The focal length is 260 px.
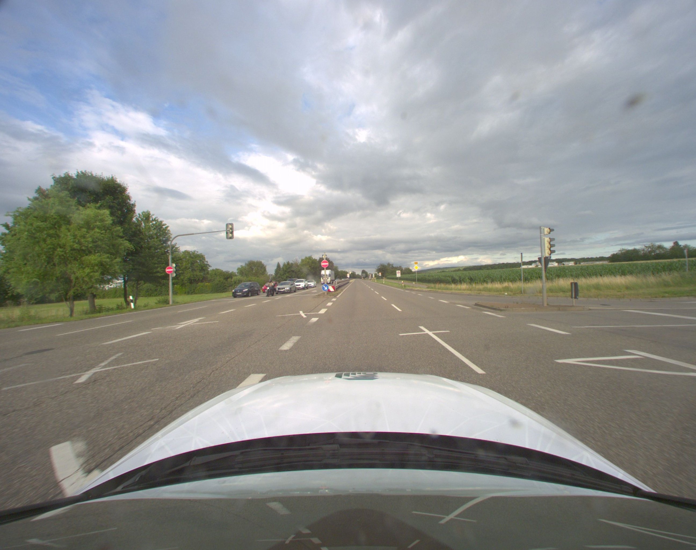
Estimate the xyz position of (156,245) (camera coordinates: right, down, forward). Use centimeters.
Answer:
(-1843, -260, 2442)

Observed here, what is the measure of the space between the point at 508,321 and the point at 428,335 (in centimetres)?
384

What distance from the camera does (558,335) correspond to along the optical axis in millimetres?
6723

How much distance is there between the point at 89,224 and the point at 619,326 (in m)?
28.8

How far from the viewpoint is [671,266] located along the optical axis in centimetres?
2713

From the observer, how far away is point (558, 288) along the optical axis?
1969cm

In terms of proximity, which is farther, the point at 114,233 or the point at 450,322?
the point at 114,233

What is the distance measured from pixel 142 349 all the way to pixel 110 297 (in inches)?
3694

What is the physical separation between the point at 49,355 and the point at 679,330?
52.8ft

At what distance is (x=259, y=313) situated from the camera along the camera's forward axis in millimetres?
12329

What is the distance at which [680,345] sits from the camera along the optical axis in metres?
5.67

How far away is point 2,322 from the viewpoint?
12955 millimetres

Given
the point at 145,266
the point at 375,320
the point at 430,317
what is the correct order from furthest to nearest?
the point at 145,266 → the point at 430,317 → the point at 375,320

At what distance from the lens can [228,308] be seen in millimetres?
16017

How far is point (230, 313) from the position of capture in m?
12.9

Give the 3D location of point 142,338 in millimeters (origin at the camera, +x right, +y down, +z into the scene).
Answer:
(-6189, 1878, 7655)

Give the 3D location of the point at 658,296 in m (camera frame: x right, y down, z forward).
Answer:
(18.54, 1.36, 15.78)

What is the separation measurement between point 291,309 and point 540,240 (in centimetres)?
1238

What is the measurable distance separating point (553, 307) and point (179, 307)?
23462 mm

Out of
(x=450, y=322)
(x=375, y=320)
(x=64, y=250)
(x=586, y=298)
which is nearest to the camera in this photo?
(x=450, y=322)

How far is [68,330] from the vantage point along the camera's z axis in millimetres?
10365

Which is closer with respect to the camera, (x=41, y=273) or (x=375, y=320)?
(x=375, y=320)

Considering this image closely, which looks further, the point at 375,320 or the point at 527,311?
the point at 527,311
